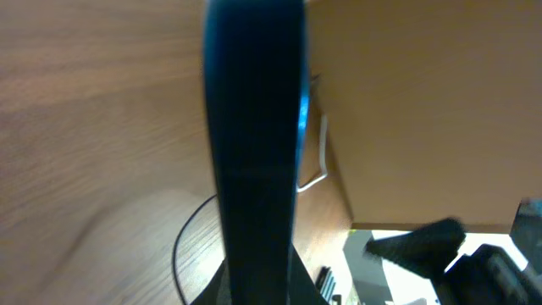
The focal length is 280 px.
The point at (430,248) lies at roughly 22.5 centimetres from the camera.
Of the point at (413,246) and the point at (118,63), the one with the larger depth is the point at (118,63).
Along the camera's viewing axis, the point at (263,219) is 5.4 centimetres out.
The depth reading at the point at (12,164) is 27.0 centimetres.
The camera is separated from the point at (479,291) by 21.2 centimetres.
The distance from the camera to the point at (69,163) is 31.1 centimetres.
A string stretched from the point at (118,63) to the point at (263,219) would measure 41.6 centimetres.
